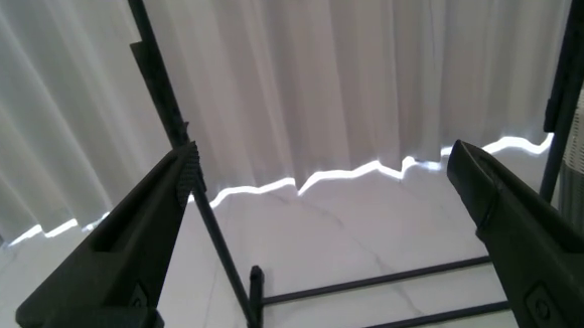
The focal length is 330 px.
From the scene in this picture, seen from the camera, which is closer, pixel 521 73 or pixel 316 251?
pixel 316 251

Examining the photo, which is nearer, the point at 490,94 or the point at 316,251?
the point at 316,251

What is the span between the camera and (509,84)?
1273 mm

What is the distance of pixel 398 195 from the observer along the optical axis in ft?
4.120

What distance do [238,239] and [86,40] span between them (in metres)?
0.876

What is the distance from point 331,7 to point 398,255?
853 mm

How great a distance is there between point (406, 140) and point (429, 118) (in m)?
0.126

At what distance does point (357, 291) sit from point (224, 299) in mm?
402

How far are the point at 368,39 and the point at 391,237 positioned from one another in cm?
70.2

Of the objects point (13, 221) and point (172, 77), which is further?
point (13, 221)

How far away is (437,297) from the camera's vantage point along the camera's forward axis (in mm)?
860

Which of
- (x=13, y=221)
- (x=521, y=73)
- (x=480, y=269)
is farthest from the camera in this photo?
(x=13, y=221)

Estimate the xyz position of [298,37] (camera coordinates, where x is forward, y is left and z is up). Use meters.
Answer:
(1.159, -0.026, 0.453)

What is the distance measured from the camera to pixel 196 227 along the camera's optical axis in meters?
1.303

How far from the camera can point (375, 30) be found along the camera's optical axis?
114.3 centimetres

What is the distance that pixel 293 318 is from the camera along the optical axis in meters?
0.888

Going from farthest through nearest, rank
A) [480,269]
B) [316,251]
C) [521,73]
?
[521,73] → [316,251] → [480,269]

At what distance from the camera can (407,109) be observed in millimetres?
1280

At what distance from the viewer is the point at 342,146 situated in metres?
1.379

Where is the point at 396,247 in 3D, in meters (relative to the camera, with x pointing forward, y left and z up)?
(1.041, -0.337, -0.267)

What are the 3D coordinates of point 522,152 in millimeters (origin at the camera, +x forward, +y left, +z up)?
(1338, -968, 49)

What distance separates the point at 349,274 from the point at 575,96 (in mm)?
704

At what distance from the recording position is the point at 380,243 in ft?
3.500
